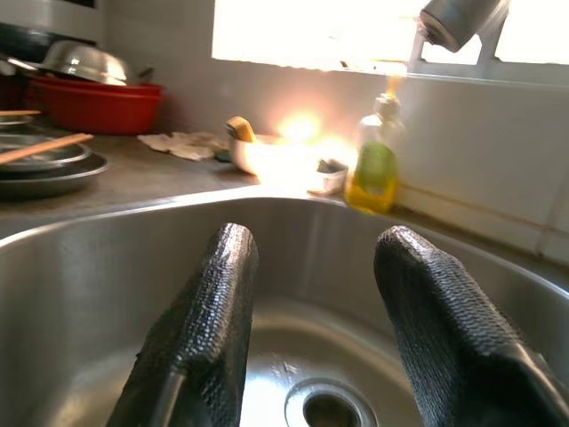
Prompt: Compute the depth of the spot at (188,190) in camera coordinates.
Response: Estimated at 47.0 centimetres.

Prompt: What's the z-distance of the spot at (256,375) from the camera?
Response: Roughly 45.1 centimetres.

Prompt: How far does the spot at (311,162) lie from the point of view of this shot?
Response: The spot at (311,162) sits about 61.0 centimetres away.

Prompt: When you look at this picture and think about how far things are from the camera, which would you say is nearer, the spot at (417,360) or the spot at (493,67)?
Response: Going with the spot at (417,360).

